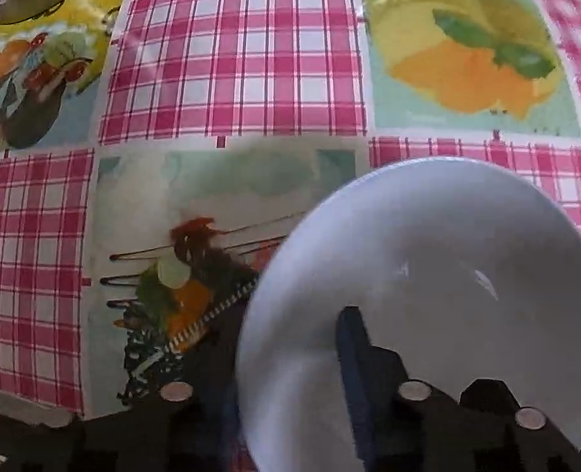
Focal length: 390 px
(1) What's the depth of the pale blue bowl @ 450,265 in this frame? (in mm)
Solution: Approximately 128 millimeters
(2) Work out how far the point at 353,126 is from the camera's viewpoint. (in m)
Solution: Approximately 0.158 meters
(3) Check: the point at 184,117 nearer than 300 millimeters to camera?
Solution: Yes
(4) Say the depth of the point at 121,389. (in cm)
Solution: Approximately 14.3 centimeters
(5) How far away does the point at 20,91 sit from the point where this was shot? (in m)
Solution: Approximately 0.170 meters
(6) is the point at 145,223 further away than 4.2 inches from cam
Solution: Yes
